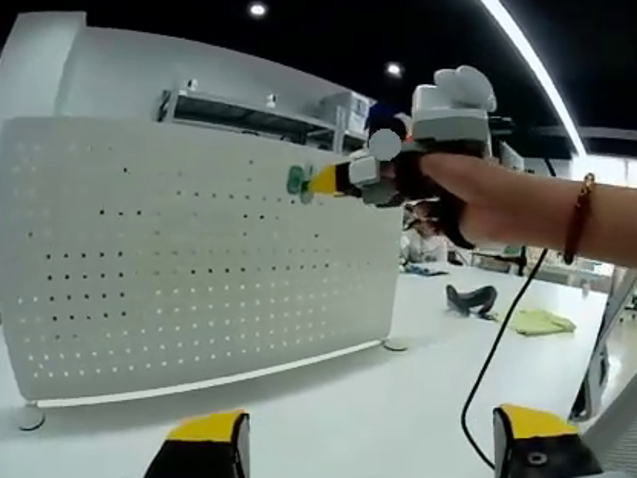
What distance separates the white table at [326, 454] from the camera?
The depth is 31.3cm.
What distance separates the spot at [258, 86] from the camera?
The depth is 295.9cm.
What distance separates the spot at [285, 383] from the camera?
The depth is 47.9cm.
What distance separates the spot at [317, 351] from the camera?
The depth is 57.0cm.
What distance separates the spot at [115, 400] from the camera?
The depth is 35.4cm.
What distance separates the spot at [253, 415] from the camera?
The depth is 38.4cm.
